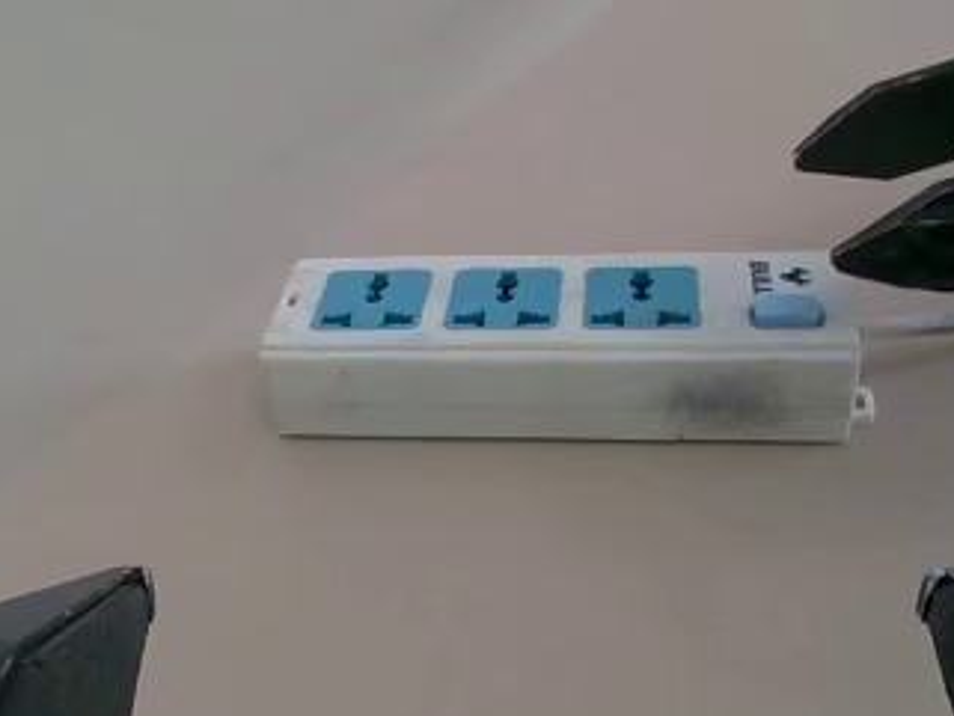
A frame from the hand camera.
The physical width of the power strip seen at (x=554, y=346) comes out to 5.9 cm.
Tip to tip, the power strip seen at (x=554, y=346) measures about 17.2 cm.
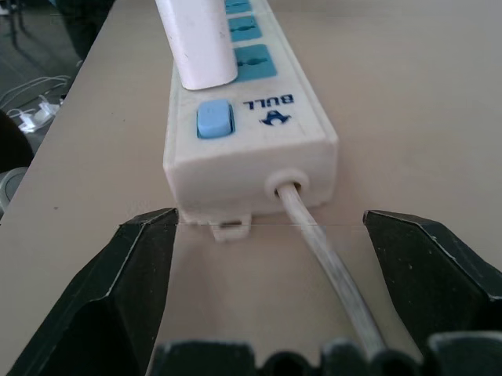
The physical width of the switch seen at (x=215, y=119) comes out to 1.3 cm.
